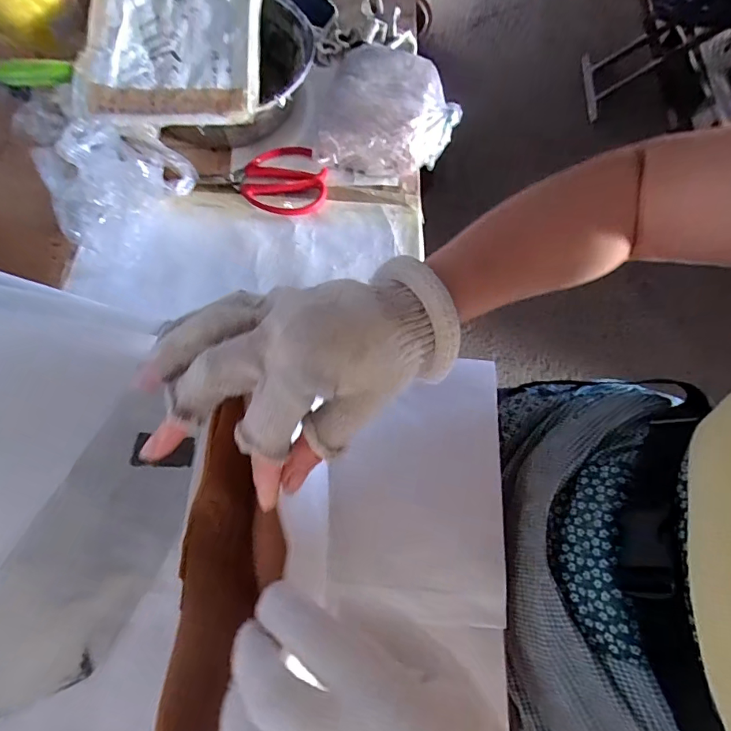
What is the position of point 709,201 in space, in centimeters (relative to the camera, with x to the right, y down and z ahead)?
(18.8, -9.0, 25.2)

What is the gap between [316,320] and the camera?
22.6cm

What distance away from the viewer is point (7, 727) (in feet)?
0.990

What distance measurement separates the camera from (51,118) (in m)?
0.498

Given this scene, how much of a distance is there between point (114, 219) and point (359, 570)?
1.363 feet

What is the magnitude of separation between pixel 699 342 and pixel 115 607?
1416 millimetres

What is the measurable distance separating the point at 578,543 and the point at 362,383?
0.219 m

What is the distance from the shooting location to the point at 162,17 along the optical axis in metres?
0.502

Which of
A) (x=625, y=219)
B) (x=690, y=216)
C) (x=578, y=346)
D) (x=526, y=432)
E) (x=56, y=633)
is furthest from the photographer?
(x=578, y=346)

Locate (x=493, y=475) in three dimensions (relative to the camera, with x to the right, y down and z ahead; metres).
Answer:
(0.117, 0.100, 0.420)

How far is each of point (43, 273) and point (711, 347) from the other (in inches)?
58.02

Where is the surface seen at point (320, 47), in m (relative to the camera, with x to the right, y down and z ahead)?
(-0.055, -0.394, 0.571)

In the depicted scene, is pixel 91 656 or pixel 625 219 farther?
pixel 91 656

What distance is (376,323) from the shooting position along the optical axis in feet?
0.766

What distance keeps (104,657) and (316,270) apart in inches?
14.71

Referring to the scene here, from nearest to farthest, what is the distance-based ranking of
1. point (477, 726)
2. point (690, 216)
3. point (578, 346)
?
point (477, 726) < point (690, 216) < point (578, 346)

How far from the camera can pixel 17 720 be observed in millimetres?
305

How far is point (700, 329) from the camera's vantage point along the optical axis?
3.971ft

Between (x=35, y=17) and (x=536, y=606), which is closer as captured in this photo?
(x=536, y=606)

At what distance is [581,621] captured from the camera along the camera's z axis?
0.317m

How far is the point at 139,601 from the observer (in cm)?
34.5

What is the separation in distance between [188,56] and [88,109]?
0.384 ft

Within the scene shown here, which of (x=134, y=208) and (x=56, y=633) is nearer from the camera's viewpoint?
(x=56, y=633)
